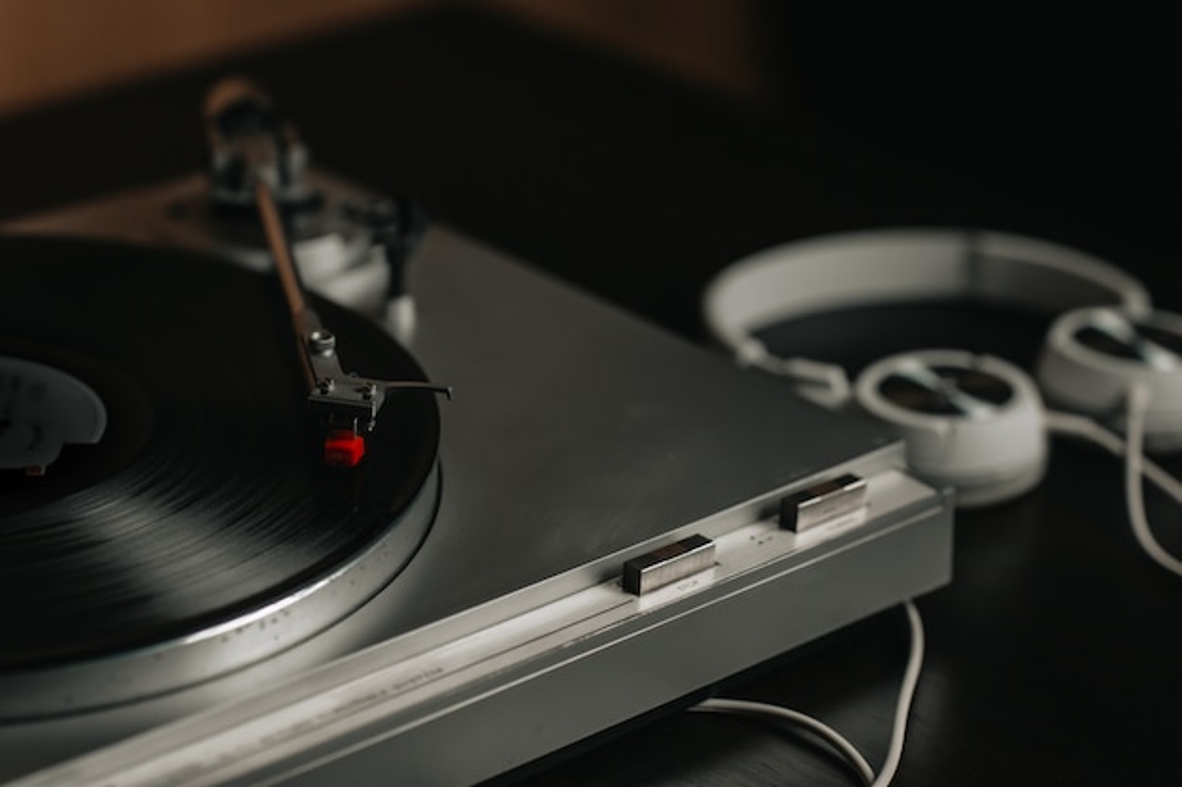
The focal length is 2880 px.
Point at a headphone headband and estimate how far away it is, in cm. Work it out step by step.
Pixel: (899, 282)
Edges: (703, 304), (1137, 282)
Apparent span = √((1137 − 703)² + (304 − 282)²) = 435 px
Real span ≈ 16.5 cm
Distance = focal length × real span / apparent span = 2880 × 16.5 / 435 = 109.2 cm
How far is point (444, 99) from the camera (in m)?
1.32
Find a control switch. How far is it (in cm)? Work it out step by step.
Pixel: (667, 565)
Edges: (624, 582), (712, 546)
Apparent span = √((712 − 624)² + (582 − 546)²) = 95 px
Real span ≈ 2.7 cm
Distance = focal length × real span / apparent span = 2880 × 2.7 / 95 = 81.9 cm
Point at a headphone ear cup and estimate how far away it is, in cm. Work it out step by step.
Pixel: (962, 421)
Edges: (871, 365), (1043, 470)
Apparent span = √((1043 − 871)² + (470 − 365)²) = 202 px
Real span ≈ 6.5 cm
Distance = focal length × real span / apparent span = 2880 × 6.5 / 202 = 92.7 cm
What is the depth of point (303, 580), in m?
0.75
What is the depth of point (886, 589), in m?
0.85
